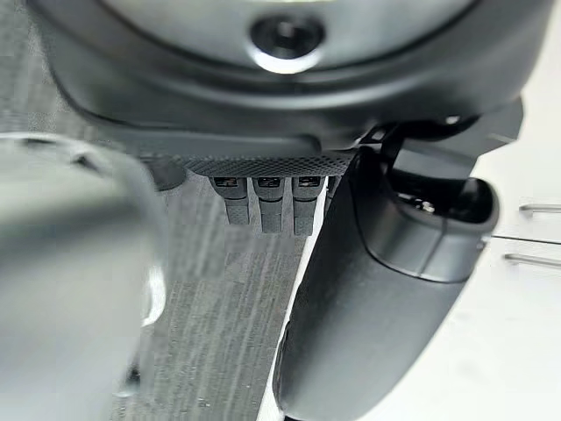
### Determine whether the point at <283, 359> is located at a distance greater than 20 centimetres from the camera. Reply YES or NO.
NO

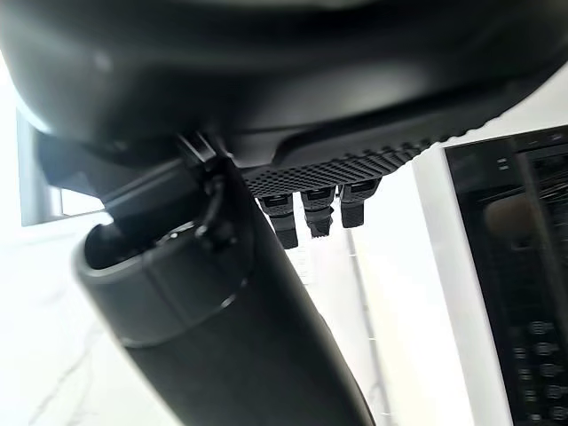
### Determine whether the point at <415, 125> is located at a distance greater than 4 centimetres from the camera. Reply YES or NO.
YES

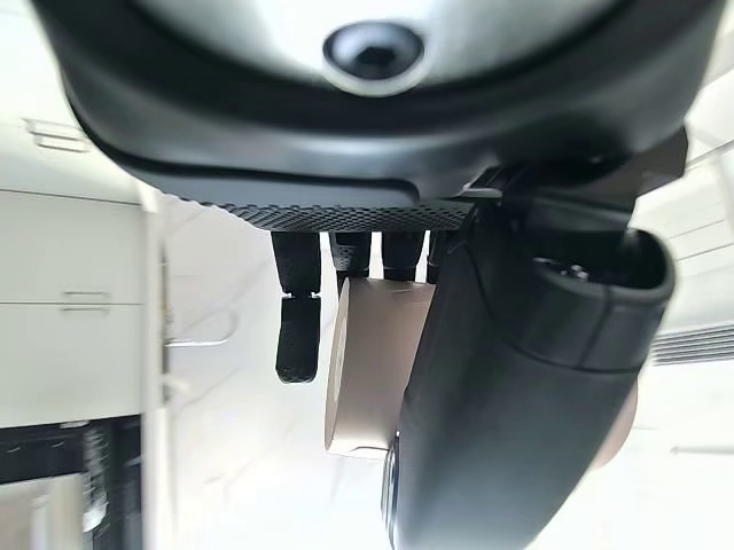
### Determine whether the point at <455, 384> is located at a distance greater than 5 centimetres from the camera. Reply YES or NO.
YES

